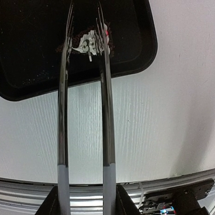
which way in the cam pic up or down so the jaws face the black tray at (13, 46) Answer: As shown by the wrist cam, the gripper reaches the black tray at (13, 46) in aim by moving up.
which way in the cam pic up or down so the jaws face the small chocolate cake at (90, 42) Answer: As shown by the wrist cam, the gripper reaches the small chocolate cake at (90, 42) in aim by moving up.
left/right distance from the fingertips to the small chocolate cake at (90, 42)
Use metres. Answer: I need to move sideways to line up with the small chocolate cake at (90, 42), and the move is 0.004 m right.
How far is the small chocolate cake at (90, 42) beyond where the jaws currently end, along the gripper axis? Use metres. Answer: Only counting the approach direction, the small chocolate cake at (90, 42) is forward of the fingertip plane by 0.136 m.
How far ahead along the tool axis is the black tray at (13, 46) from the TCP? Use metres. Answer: The approach-axis offset between the TCP and the black tray at (13, 46) is 0.170 m.
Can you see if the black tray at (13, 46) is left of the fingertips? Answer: yes
